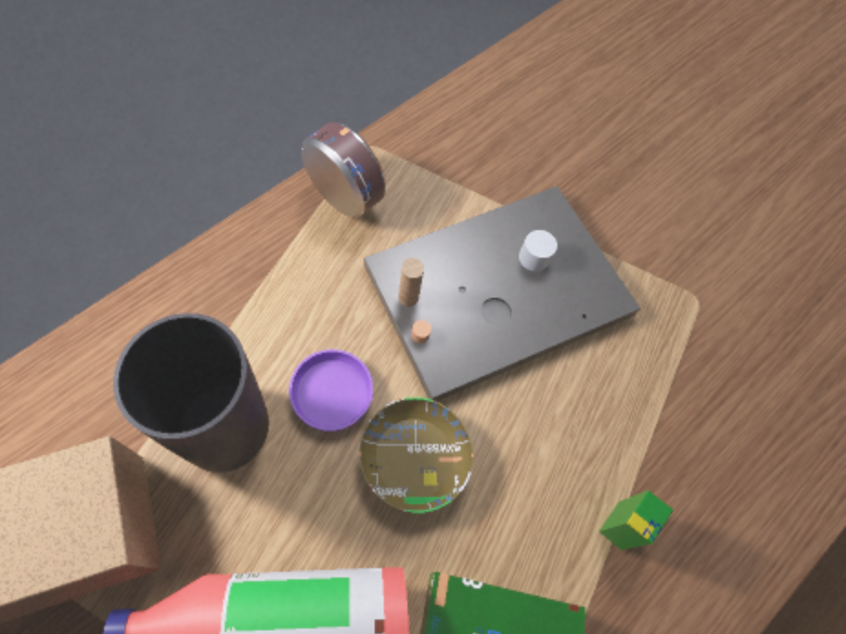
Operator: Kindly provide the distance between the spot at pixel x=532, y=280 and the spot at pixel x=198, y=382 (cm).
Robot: 30.0
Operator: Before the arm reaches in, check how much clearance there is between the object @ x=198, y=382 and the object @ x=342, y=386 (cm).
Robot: 2.0
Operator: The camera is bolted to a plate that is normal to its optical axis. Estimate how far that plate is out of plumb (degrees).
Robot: 66
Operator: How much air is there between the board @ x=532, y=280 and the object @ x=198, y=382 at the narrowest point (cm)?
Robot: 12.6
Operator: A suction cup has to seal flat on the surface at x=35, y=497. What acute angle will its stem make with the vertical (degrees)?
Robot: 0
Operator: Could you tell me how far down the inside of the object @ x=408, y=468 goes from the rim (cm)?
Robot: 1.8
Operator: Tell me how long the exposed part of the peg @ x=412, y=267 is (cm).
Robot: 5.4
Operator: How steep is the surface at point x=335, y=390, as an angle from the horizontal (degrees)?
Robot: 0
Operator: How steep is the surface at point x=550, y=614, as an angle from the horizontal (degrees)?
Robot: 0
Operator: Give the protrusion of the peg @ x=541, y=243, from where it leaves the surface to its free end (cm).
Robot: 2.5
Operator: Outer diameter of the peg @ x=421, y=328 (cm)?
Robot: 1.5
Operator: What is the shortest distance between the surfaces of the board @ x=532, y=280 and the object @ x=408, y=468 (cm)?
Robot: 0.6
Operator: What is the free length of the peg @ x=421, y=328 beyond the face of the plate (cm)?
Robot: 1.4
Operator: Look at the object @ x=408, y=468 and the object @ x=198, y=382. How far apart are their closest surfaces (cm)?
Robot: 7.5
